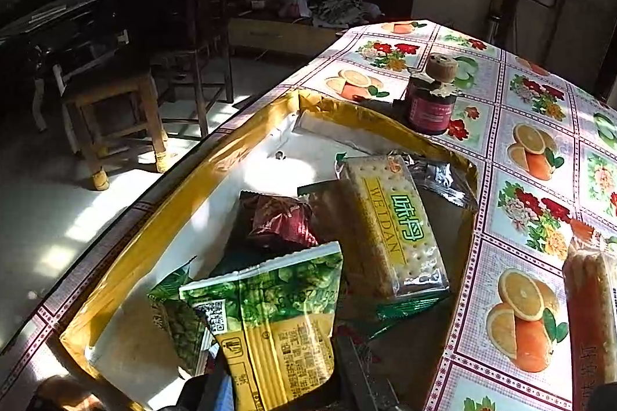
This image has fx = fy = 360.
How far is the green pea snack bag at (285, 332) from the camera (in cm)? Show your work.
Actual size ≈ 4.2 cm
Edges: (257, 265), (310, 391)
Size in the image = √((310 - 257)² + (391 - 265)²) = 137 px
Depth = focal length · actual size / size in the image = 360 · 4.2 / 137 = 11.0 cm
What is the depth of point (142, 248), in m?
0.212
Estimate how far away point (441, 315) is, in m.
0.214
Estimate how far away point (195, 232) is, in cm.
25.7
